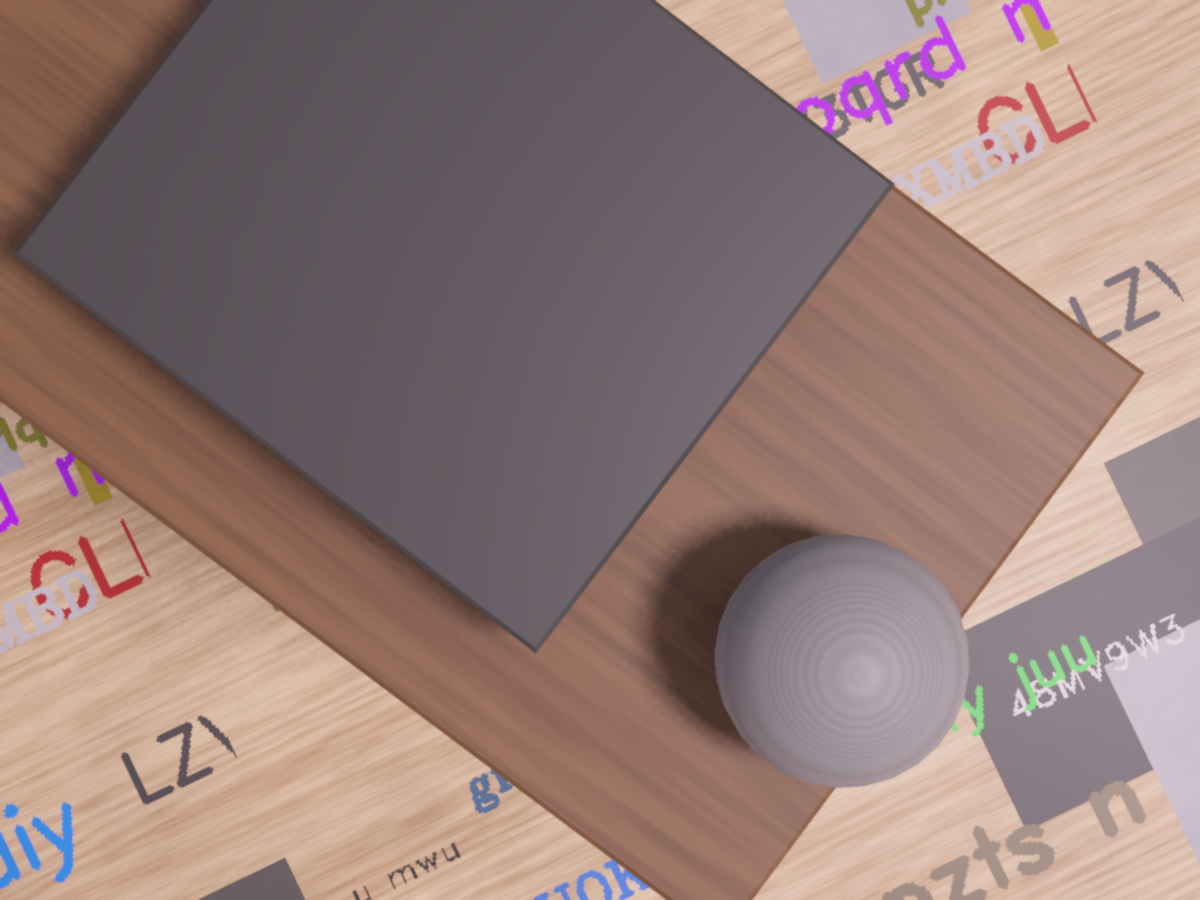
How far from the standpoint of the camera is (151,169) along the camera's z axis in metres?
0.262

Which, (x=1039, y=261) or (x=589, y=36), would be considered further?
(x=1039, y=261)

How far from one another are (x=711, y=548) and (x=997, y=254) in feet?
1.159

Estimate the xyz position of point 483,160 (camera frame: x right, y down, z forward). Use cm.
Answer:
(-1.8, -4.5, 26.2)

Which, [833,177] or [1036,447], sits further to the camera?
[1036,447]

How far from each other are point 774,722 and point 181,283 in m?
0.113

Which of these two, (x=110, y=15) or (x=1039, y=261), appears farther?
(x=1039, y=261)

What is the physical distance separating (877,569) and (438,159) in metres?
0.093

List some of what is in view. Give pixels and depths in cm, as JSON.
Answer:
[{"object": "ball", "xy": [842, 661], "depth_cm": 24.7}]

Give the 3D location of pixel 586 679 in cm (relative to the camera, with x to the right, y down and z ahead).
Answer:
(-0.2, 3.9, 28.7)

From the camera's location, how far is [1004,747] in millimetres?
604

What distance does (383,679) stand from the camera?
11.28 inches

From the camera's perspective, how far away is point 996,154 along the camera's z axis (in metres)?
0.606

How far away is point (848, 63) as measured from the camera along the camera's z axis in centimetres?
60.6

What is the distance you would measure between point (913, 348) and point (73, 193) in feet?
0.458

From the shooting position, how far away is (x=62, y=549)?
1.981ft

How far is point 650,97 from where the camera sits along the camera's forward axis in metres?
0.262

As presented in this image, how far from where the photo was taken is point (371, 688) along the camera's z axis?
0.604m
